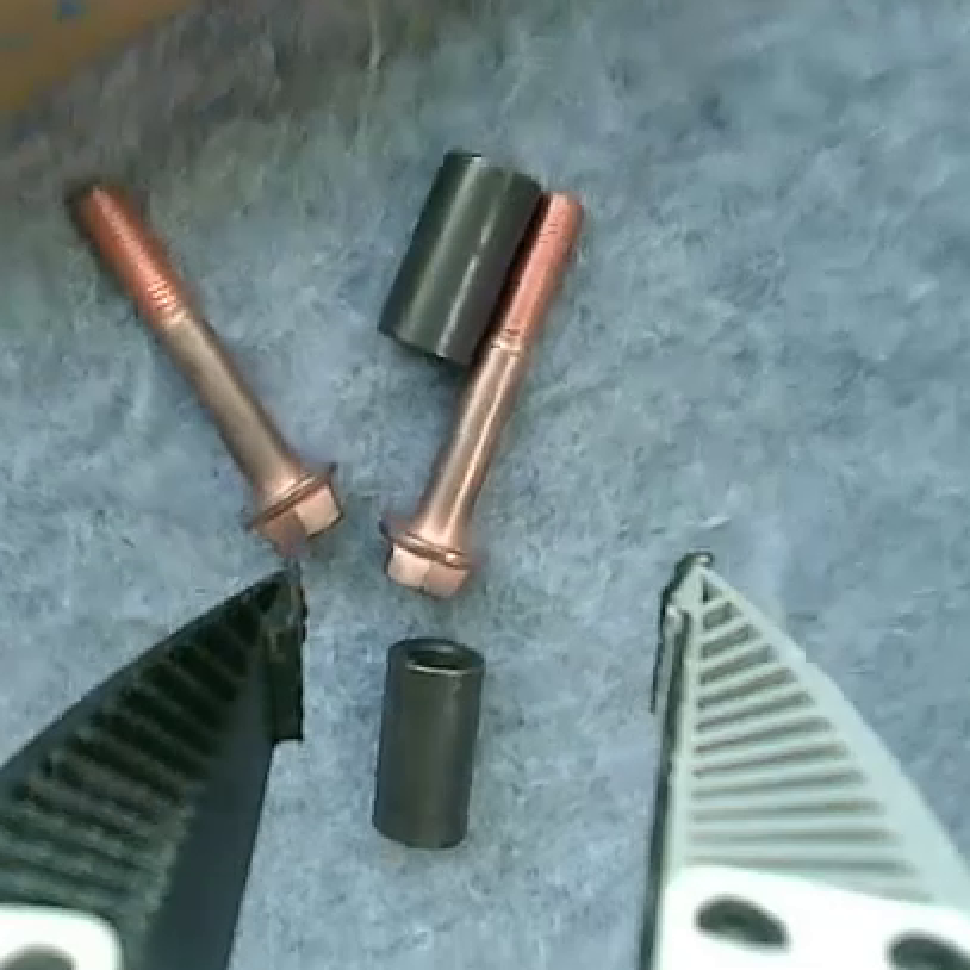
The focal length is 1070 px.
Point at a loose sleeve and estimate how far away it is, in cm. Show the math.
Location: (432, 742)
Endpoints: (417, 848), (438, 639)
Apparent size = sqrt((438 - 417)^2 + (848 - 639)^2) = 210 px
True size ≈ 3.7 cm
Distance = focal length * true size / apparent size = 1070 * 3.7 / 210 = 18.9 cm
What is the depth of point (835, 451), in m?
0.191
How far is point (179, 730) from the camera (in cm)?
10.1
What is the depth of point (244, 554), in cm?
20.2
